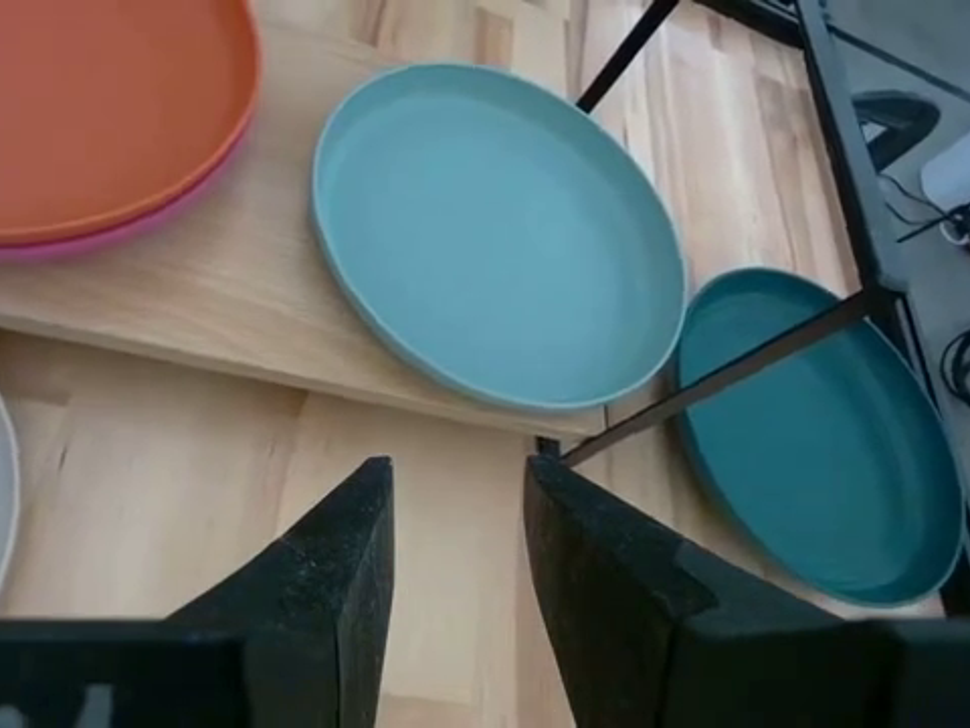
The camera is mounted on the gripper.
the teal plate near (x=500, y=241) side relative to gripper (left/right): right
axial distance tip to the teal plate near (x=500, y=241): 223 millimeters
